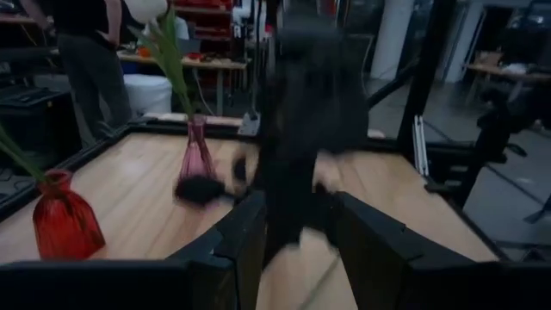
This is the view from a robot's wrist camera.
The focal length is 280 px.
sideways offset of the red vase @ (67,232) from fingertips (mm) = left: 259
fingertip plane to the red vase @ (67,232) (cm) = 18
